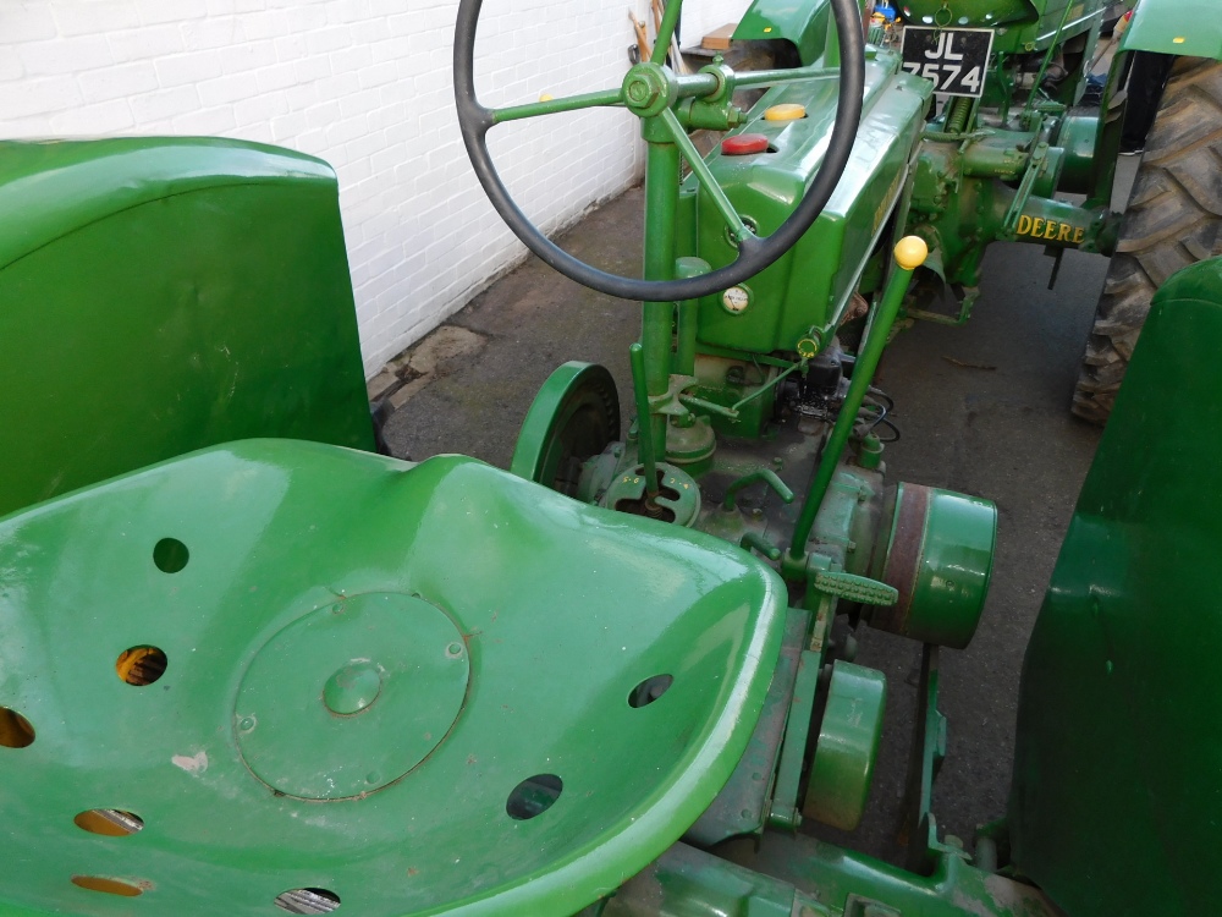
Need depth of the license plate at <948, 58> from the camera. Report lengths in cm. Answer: about 266.2 cm
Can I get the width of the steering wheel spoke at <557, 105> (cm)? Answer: about 1.9 cm
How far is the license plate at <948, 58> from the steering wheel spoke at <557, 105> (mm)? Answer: about 1588 mm
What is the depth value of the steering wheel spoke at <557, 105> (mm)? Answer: about 1466 mm
